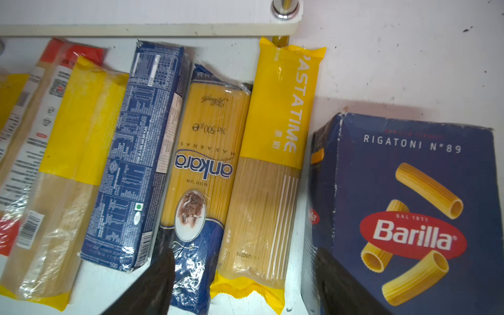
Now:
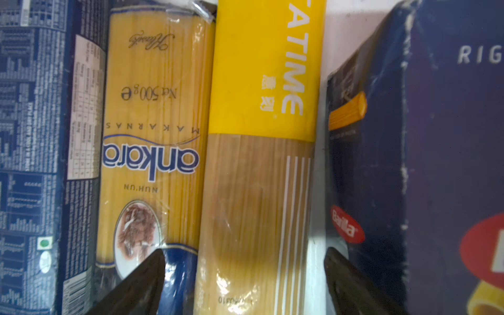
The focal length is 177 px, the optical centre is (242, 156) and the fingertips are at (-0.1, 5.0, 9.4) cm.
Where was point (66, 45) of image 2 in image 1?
[169, 98]
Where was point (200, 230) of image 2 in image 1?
[228, 212]
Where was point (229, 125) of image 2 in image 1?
[253, 153]
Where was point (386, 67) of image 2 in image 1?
[332, 138]
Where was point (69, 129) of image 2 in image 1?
[162, 143]
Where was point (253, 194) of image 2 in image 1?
[263, 194]
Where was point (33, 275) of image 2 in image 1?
[129, 224]
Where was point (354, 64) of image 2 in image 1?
[324, 131]
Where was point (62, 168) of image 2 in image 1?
[155, 164]
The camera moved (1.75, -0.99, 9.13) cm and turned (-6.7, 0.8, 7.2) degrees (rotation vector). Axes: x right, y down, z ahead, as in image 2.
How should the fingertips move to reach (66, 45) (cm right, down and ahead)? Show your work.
In image 1: (169, 98)
Lens distortion: small
With the camera's turn undone = (169, 98) rotated by (6.7, -0.8, -7.2) degrees = (154, 84)
Disparity in x = 154 − 66 = 88 px
Pixels from centre = 154 − 242 = -88 px
Depth = (focal length × move right − pixels from centre × move ahead) / disparity = (177 × 1.75 − (-88) × 9.13) / 88 = (309.75 − (-803.44)) / 88 = 1113.19 / 88 = 12.6 cm
Right of the camera ≈ -12.5 cm
Down from the camera ≈ -7.5 cm
From the fingertips = (right, down, depth) − fingertips = (-12.5, -7.5, 12.6) − (-0.1, 5.0, 9.4) = (-12.4, -12.5, 3.2) cm
Would the fingertips close on that exact spot? no
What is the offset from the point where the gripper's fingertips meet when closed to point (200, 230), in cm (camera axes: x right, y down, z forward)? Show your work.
In image 1: (228, 212)
Lens distortion: small
With the camera's turn undone = (228, 212) rotated by (6.7, -0.8, -7.2) degrees = (232, 191)
Disparity in y = 191 − 230 = -39 px
Pixels from centre = 191 − 156 = 35 px
Depth = (focal length × move down − pixels from centre × move ahead) / disparity = (177 × (-0.99) − 35 × 9.13) / (-39) = (-175.23 − 319.55) / (-39) = -494.78 / (-39) = 12.7 cm
Right of the camera ≈ -3.0 cm
Down from the camera ≈ 5.0 cm
From the fingertips = (right, down, depth) − fingertips = (-3.0, 5.0, 12.7) − (-0.1, 5.0, 9.4) = (-2.9, 0.0, 3.3) cm
Would the fingertips close on that exact spot? no
